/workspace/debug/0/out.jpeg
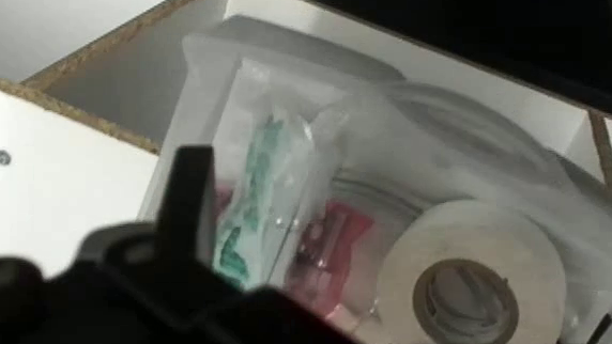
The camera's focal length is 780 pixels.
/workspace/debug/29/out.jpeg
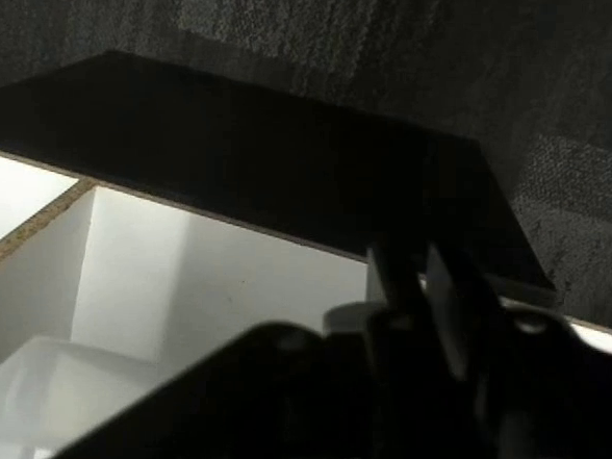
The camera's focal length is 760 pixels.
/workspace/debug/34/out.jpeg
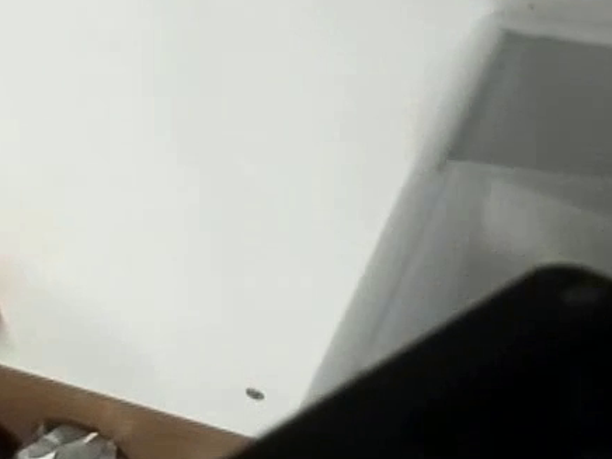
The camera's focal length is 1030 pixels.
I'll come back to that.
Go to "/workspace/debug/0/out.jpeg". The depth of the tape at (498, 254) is 20.9 cm.
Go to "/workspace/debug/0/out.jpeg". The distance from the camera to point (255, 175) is 22.6 cm.
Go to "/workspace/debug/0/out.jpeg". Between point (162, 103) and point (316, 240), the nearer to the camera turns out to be point (316, 240).
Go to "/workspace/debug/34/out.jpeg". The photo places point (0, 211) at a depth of 38.8 cm.
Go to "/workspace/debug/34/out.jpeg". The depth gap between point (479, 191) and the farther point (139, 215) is 15.4 cm.
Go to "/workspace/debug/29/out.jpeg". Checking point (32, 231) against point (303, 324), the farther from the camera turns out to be point (303, 324).
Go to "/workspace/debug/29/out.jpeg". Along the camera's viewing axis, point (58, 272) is 51.6 cm out.
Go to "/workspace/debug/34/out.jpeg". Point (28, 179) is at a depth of 36.6 cm.
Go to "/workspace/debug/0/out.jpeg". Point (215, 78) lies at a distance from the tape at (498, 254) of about 9.4 cm.
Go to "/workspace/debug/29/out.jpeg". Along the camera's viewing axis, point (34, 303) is 48.3 cm out.
